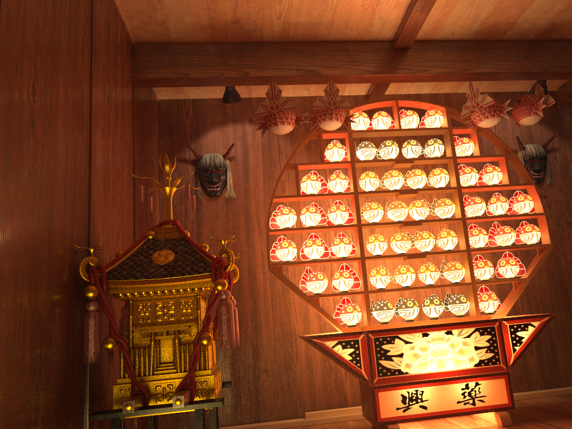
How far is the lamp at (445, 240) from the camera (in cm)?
337.5
